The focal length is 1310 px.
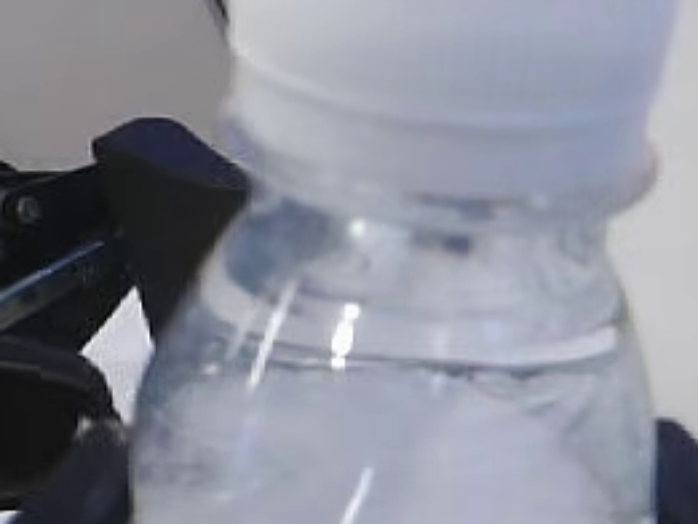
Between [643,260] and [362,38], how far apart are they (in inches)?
22.54

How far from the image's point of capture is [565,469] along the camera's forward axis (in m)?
0.097

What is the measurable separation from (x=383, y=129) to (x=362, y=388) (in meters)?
0.019

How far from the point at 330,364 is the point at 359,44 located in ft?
0.079

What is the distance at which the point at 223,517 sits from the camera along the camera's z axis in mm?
97

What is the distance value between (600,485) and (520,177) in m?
0.024

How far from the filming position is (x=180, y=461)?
10.1 cm

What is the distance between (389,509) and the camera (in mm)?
94

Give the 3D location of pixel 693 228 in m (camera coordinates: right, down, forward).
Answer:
(0.171, -0.017, 0.647)

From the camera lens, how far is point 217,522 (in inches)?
3.81

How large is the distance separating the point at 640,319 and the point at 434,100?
0.540 meters

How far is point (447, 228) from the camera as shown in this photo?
9.4 cm

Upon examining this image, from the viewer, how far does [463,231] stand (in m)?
0.094

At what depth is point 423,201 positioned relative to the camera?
0.093 meters

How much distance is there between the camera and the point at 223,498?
0.319 feet

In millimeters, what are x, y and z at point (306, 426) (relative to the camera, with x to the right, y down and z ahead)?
(-3, 12, 96)

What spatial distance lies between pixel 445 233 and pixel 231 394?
2.0 cm

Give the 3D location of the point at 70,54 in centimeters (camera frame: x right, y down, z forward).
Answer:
(-28.3, -21.2, 133.8)
